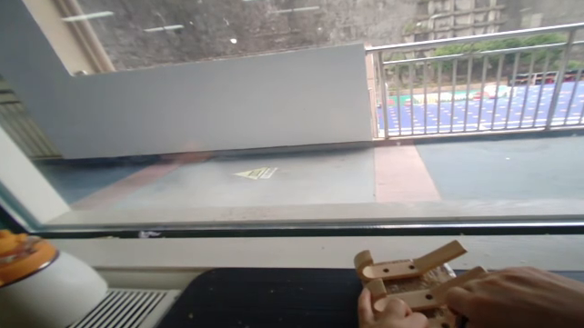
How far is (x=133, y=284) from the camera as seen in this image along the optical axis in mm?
556

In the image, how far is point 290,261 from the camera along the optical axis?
0.527m

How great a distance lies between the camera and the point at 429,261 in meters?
0.377

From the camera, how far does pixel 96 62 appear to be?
3.270 m

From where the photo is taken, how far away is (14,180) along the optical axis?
0.886m

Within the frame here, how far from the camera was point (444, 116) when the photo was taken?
2.585 meters

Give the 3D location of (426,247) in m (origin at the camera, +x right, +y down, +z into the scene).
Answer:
(0.253, 0.208, 0.503)

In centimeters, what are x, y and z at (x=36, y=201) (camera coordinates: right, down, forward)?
(-70.2, 13.9, 90.9)

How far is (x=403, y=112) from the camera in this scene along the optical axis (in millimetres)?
2673

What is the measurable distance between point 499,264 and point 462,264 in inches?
2.19

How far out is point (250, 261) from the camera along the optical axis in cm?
54.5

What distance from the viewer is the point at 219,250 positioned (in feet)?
1.960

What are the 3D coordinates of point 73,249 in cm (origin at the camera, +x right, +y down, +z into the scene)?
(-48.7, 25.8, 72.7)
